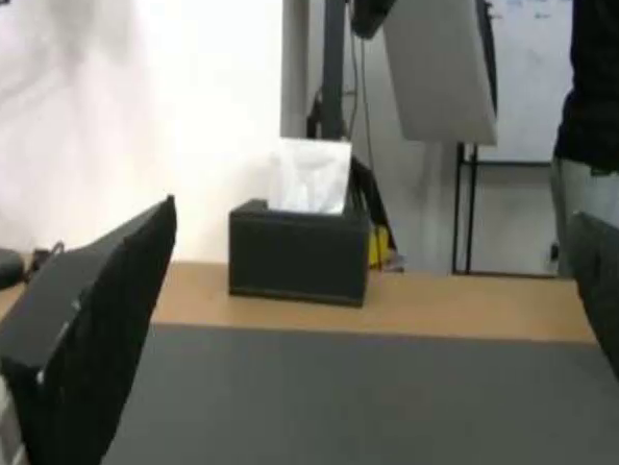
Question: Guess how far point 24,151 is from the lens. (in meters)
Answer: approximately 0.921 meters

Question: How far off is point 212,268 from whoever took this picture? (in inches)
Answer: approximately 34.5 inches

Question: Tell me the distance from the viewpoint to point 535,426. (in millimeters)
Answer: approximately 456 millimeters

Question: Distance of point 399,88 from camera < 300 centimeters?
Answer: yes

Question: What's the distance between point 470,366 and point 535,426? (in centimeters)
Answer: approximately 10.9 centimeters

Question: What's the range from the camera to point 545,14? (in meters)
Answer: approximately 2.696 meters

